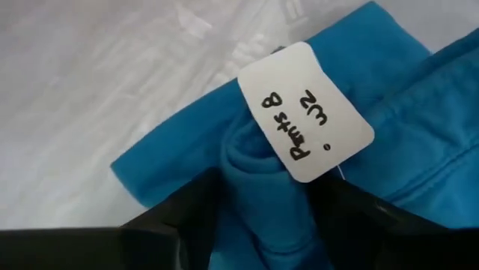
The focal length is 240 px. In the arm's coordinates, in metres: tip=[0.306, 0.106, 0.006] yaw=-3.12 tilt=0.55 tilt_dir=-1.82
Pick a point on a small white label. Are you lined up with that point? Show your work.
Small white label: pixel (315, 127)
Where the gripper would land: (263, 179)
Error right in the picture ≈ 0.016 m
Error up in the picture ≈ 0.021 m
Picture right, in the arm's axes = (cos(yaw), sin(yaw)) = (cos(-3.12), sin(-3.12)) = (-1.000, -0.022)
Picture up, in the arm's axes = (-sin(yaw), cos(yaw)) = (0.022, -1.000)
Move = error right * picture right + error up * picture up = 0.016 * (-1.000, -0.022) + 0.021 * (0.022, -1.000) = (-0.016, -0.021) m
Goal = tip + move = (0.306, 0.106) + (-0.016, -0.021) = (0.290, 0.085) m
Distance to move = sqrt((-0.016)^2 + (-0.021)^2) = 0.026 m
Lined up (within 0.02 m)? 0.026 >= 0.02, so no
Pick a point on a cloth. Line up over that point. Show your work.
Cloth: pixel (421, 122)
Where the gripper would land: (263, 179)
Error right in the picture ≈ 0.067 m
Error up in the picture ≈ 0.024 m
Picture right, in the arm's axes = (cos(yaw), sin(yaw)) = (cos(-3.12), sin(-3.12)) = (-1.000, -0.022)
Picture up, in the arm's axes = (-sin(yaw), cos(yaw)) = (0.022, -1.000)
Move = error right * picture right + error up * picture up = 0.067 * (-1.000, -0.022) + 0.024 * (0.022, -1.000) = (-0.066, -0.025) m
Goal = tip + move = (0.306, 0.106) + (-0.066, -0.025) = (0.240, 0.081) m
Distance to move = sqrt((-0.066)^2 + (-0.025)^2) = 0.071 m
Lined up to begin with (within 0.02 m)? 0.071 >= 0.02, so no
